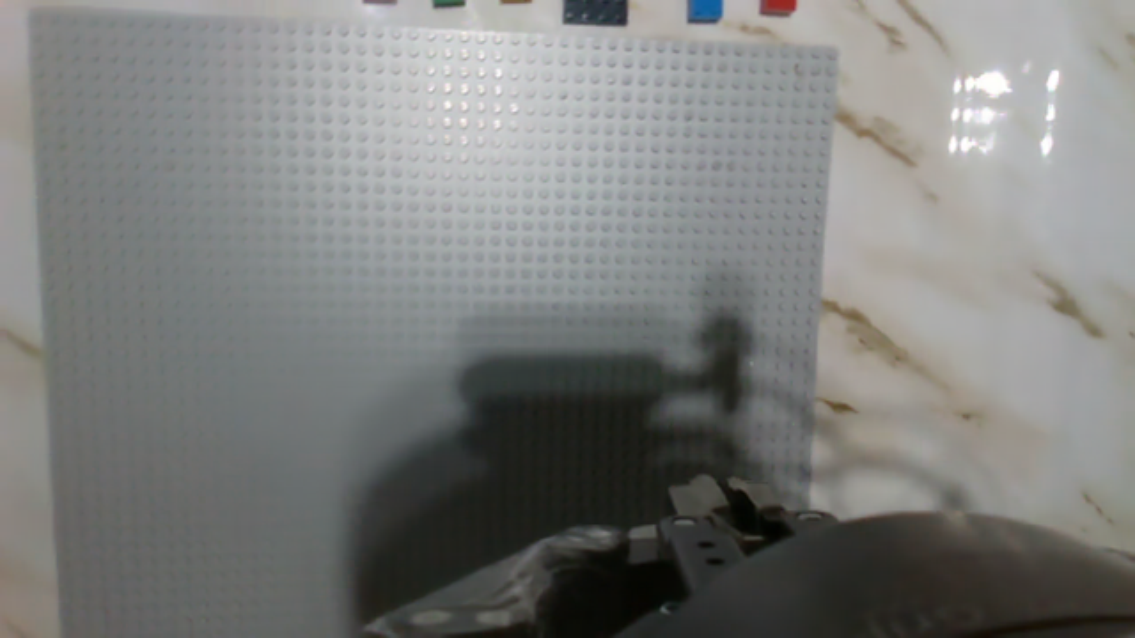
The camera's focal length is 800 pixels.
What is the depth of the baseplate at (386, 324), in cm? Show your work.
Actual span ≈ 38.0 cm
Opposite edges: (46, 324), (816, 324)
Span in pixels = 816 - 46 = 770 px
Depth = focal length * actual span / span in pixels = 800 * 38.0 / 770 = 39.5 cm
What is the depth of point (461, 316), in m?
0.404
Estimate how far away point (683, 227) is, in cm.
41.2
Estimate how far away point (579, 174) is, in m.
0.403
